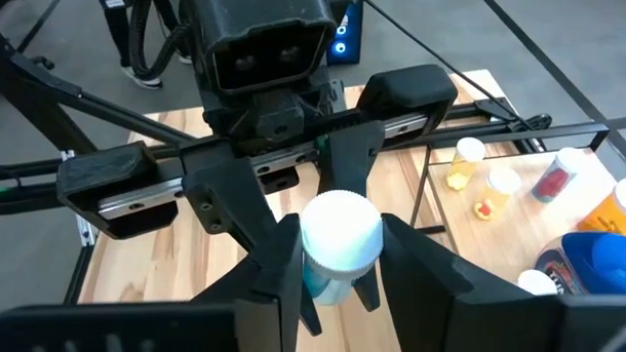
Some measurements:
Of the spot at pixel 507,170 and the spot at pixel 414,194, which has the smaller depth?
spot at pixel 507,170

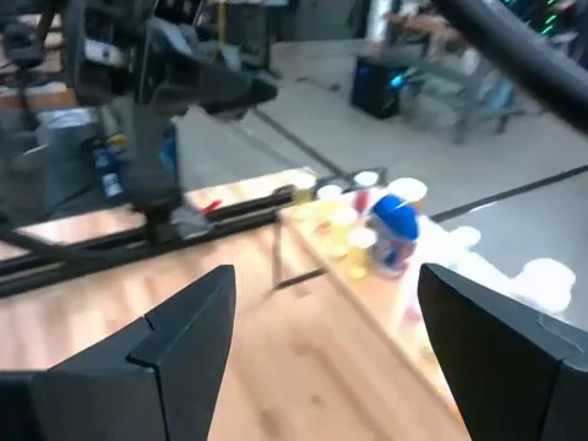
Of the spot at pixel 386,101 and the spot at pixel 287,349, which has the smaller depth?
spot at pixel 287,349

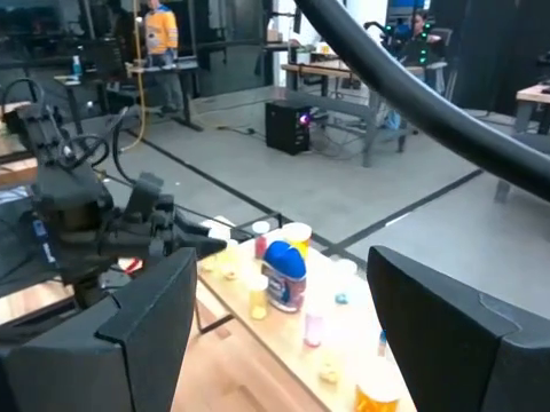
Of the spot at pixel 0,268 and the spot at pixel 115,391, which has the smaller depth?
spot at pixel 115,391

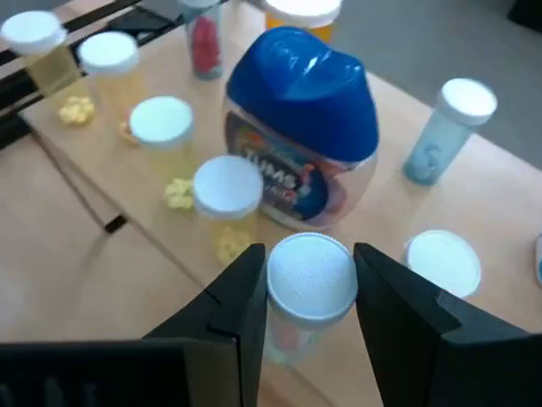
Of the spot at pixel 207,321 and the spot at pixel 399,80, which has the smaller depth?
spot at pixel 207,321

